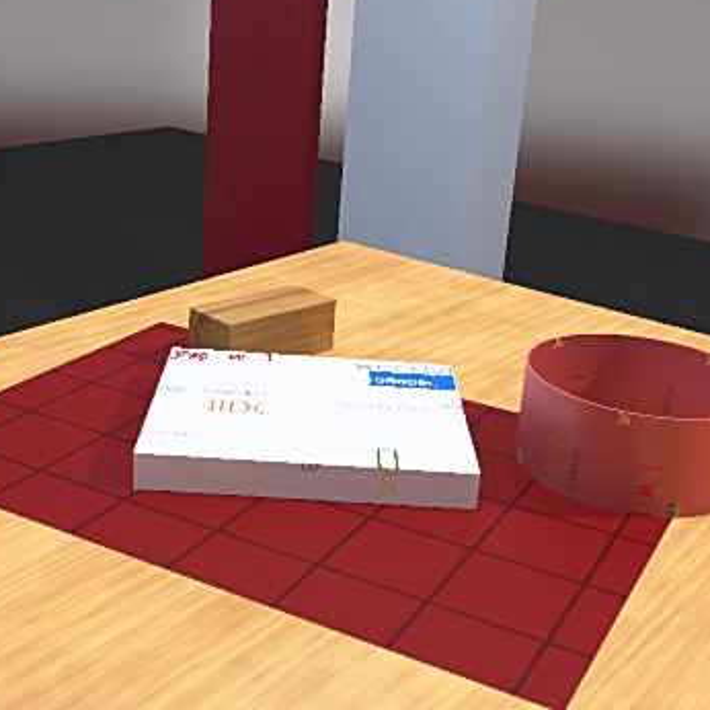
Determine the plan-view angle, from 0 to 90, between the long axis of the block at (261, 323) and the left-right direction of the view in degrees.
46°

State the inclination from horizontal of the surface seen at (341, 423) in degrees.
0°

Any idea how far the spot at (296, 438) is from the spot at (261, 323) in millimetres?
155 mm

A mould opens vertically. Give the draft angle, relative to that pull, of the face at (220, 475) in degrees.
0°

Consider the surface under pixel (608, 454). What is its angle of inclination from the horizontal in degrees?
90°

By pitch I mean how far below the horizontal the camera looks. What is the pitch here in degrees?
20°

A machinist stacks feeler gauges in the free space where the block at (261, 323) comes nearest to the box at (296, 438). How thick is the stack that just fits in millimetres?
8 mm

